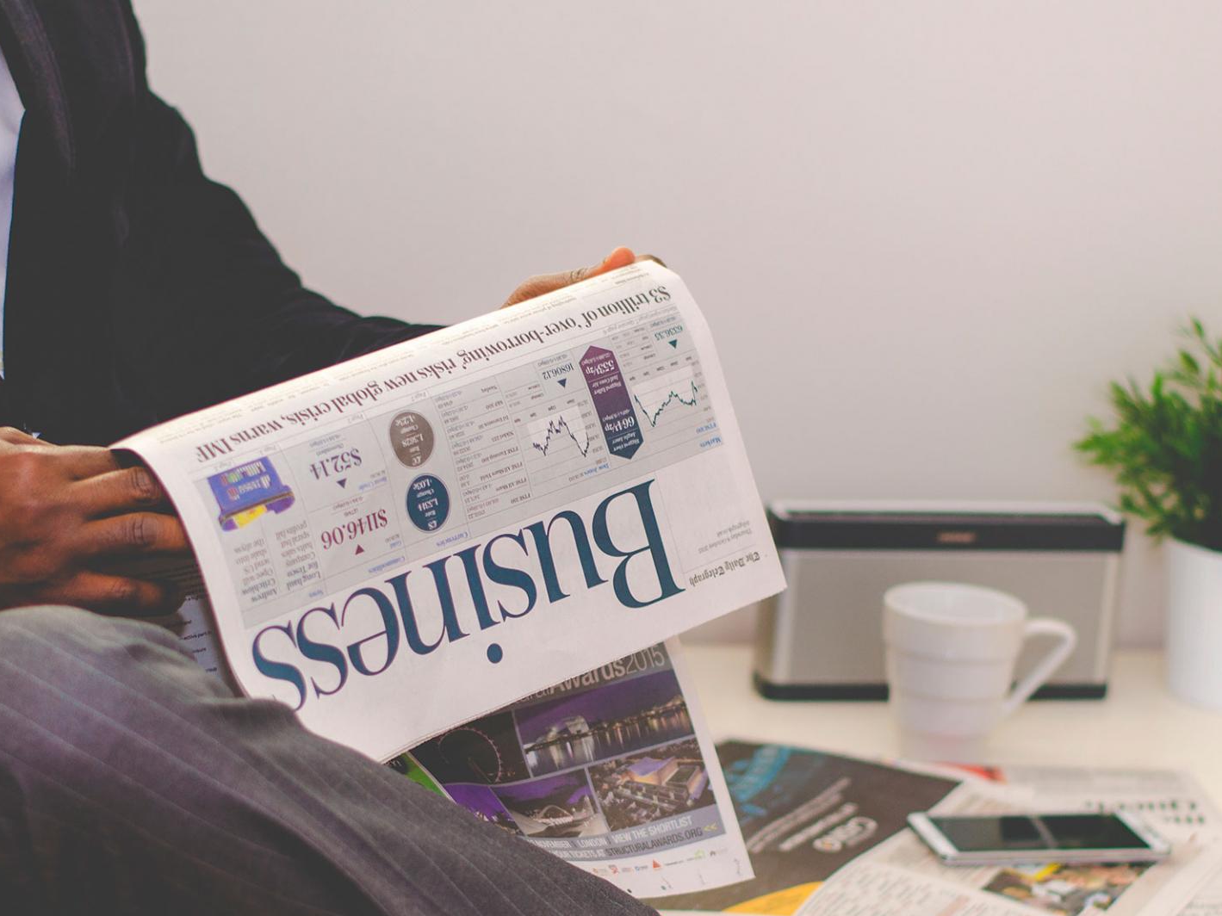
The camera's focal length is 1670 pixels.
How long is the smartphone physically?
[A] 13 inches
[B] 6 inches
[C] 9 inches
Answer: [B]
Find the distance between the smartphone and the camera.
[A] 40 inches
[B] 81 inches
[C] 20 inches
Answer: [A]
